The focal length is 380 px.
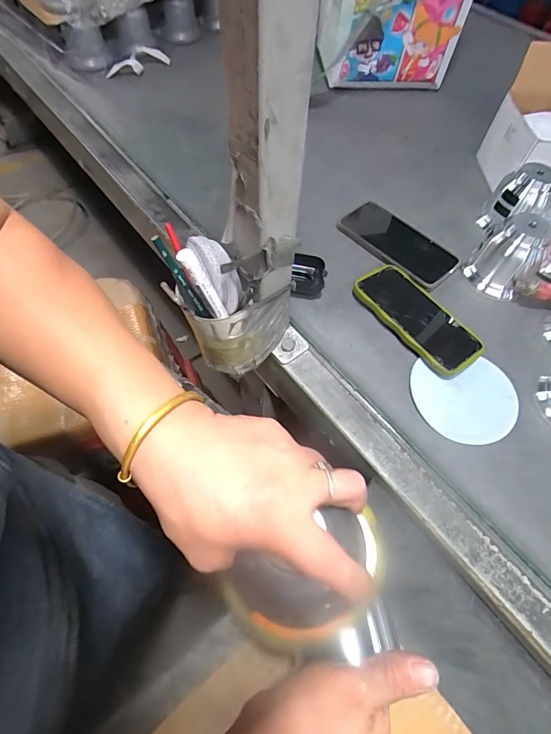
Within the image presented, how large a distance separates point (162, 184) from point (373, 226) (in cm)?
32.8

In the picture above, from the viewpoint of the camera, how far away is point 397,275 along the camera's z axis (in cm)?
49.6

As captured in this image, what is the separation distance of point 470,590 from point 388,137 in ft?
2.443

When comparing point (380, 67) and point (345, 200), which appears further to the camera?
point (380, 67)

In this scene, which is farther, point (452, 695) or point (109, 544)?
point (109, 544)

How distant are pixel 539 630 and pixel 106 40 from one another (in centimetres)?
114.4

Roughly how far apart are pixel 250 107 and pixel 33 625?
33.6 centimetres

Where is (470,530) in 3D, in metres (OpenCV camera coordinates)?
(0.180, 0.151, 0.351)

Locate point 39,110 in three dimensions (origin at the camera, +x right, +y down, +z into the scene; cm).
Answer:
(-48.8, -53.2, 78.4)

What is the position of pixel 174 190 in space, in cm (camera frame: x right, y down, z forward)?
(-15.4, -27.0, 57.9)

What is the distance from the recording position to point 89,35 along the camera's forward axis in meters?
0.732

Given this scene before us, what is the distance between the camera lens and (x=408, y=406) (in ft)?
1.354

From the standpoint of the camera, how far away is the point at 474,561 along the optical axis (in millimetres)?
338

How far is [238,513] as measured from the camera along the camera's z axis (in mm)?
190

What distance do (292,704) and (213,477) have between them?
13.2cm

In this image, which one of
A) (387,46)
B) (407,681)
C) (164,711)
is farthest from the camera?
(387,46)

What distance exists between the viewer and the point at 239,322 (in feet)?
1.231

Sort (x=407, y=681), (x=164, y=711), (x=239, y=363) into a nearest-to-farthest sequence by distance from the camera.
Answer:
(x=407, y=681) < (x=164, y=711) < (x=239, y=363)

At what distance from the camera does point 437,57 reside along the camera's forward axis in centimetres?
68.4

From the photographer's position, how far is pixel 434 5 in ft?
2.083

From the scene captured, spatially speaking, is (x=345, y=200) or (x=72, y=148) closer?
(x=345, y=200)

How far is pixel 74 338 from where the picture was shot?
0.218m

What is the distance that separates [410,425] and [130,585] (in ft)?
1.295
